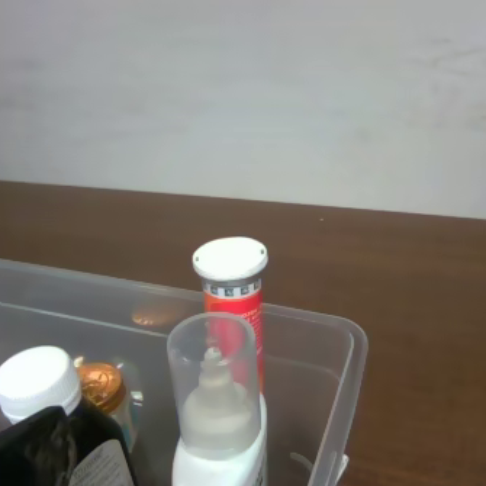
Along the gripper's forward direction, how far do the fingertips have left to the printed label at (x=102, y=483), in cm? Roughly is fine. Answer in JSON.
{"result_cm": 9}
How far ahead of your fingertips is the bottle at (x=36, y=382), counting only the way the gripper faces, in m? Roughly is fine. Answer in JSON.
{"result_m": 0.08}
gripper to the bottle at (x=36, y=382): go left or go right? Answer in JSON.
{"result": "left"}
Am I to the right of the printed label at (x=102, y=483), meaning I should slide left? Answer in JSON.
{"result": true}
